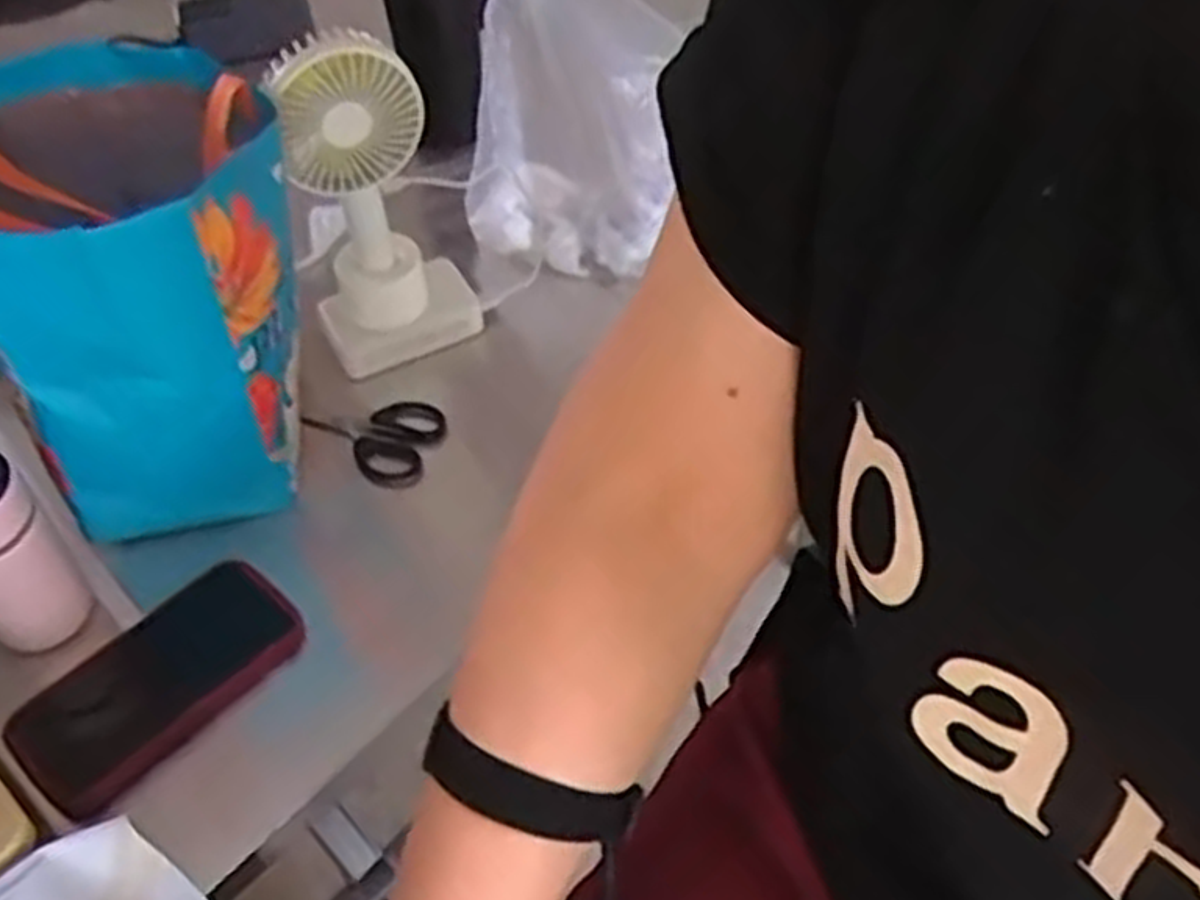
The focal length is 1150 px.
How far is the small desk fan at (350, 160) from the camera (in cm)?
81.0
